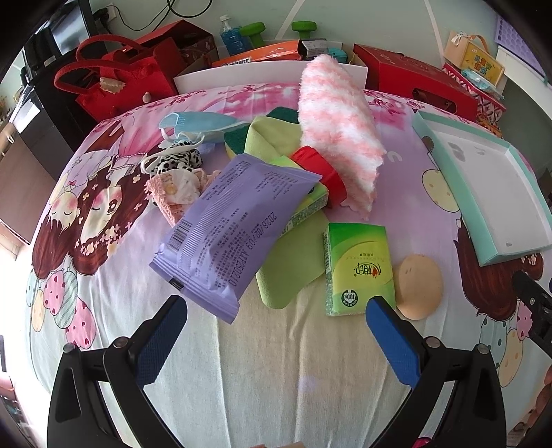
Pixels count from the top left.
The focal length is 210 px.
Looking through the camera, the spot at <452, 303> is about 13.0 cm away.
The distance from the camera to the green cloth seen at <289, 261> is 14.4 cm.
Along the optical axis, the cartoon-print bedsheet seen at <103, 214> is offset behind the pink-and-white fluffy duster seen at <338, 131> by 6.1 cm.
